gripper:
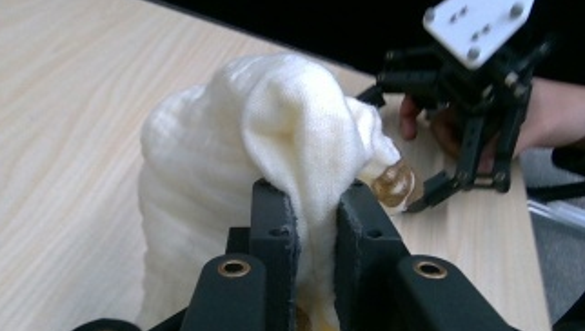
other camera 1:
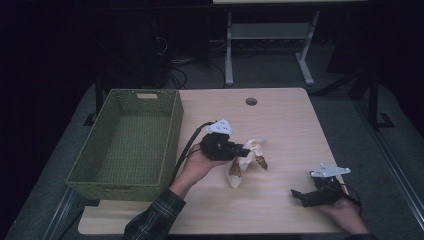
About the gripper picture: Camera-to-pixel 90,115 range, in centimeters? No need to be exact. About 30 cm.
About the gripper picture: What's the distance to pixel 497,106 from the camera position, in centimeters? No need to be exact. About 28 cm.
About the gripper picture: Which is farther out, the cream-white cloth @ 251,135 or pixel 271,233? The cream-white cloth @ 251,135.
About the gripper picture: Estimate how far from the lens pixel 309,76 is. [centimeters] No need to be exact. About 10 cm.
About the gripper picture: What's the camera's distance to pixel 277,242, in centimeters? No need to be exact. About 8 cm.
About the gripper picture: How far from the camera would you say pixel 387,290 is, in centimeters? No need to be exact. About 8 cm.
